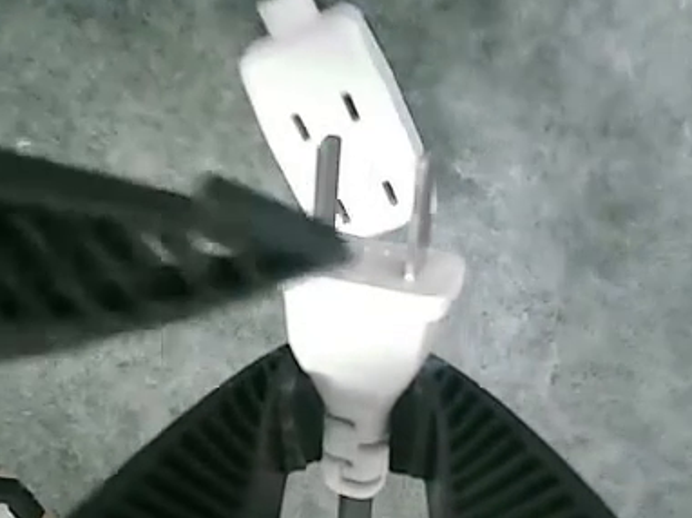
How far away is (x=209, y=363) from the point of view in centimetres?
24.6

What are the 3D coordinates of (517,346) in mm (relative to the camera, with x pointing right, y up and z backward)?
(50, -26, -241)

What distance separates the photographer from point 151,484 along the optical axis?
0.099 metres

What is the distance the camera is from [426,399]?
120mm

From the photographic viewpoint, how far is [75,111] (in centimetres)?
21.0

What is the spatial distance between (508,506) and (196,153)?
0.145m

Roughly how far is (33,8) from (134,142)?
0.128ft

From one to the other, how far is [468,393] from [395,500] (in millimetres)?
159

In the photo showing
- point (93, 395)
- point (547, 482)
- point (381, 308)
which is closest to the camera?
point (547, 482)

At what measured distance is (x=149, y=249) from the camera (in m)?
0.104

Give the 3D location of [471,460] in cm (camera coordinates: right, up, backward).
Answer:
(1.6, -2.6, -10.5)

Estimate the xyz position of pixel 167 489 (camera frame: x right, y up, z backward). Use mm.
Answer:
(-21, -27, -99)

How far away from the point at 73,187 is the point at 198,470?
37 millimetres

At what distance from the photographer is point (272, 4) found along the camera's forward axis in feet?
0.605

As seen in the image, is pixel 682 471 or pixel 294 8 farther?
pixel 682 471

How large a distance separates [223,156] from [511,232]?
0.266 feet

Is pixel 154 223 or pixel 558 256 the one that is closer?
pixel 154 223

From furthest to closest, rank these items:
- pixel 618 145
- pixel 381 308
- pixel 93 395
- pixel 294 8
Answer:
1. pixel 93 395
2. pixel 618 145
3. pixel 294 8
4. pixel 381 308

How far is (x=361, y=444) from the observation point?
13.0 cm

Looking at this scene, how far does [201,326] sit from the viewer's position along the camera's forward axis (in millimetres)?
241

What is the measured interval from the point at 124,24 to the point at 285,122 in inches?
1.89

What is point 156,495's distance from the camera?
0.098 m

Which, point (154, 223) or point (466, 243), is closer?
point (154, 223)
